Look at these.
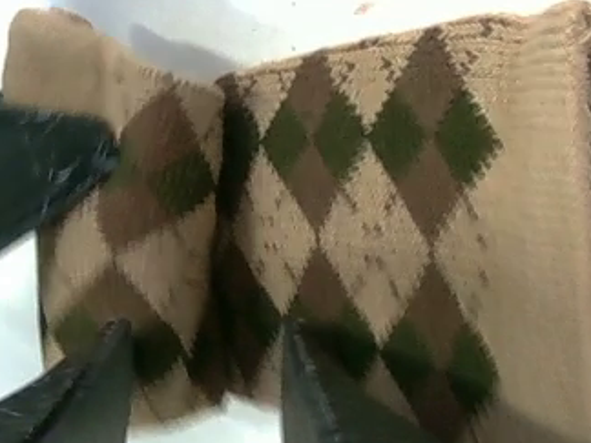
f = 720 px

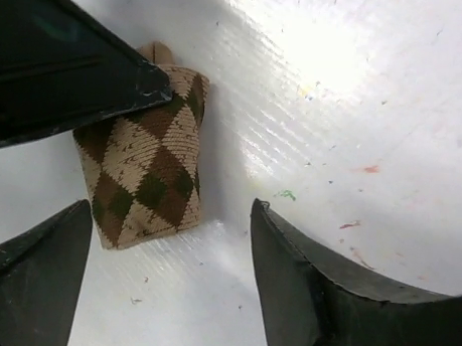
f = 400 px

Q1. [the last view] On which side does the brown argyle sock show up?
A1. left

